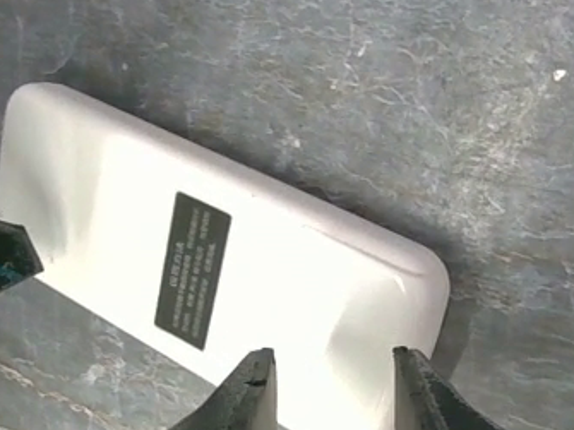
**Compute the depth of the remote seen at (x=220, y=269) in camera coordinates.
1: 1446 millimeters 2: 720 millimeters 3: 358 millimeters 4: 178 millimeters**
4

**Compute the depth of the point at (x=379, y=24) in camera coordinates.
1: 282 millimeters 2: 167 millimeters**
2

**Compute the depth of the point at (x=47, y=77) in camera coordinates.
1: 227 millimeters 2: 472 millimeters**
1

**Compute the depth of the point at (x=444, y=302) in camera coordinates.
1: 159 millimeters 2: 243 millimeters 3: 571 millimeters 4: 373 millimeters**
1

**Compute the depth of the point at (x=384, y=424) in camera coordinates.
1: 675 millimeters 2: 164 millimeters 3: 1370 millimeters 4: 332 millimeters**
2

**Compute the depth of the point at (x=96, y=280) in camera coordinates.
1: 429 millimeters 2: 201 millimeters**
2

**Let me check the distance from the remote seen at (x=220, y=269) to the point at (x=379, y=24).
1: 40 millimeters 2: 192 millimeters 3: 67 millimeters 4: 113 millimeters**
3

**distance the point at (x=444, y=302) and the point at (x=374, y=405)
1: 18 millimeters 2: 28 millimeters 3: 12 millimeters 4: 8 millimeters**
2

